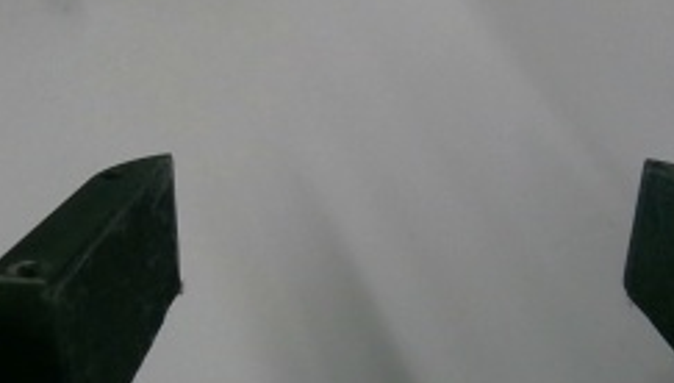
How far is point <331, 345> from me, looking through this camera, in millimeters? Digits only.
175
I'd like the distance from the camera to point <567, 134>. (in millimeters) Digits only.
194
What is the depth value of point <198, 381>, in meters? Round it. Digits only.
0.18
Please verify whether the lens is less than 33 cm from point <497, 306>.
yes
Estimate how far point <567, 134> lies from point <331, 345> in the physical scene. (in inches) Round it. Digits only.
4
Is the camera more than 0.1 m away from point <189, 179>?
yes
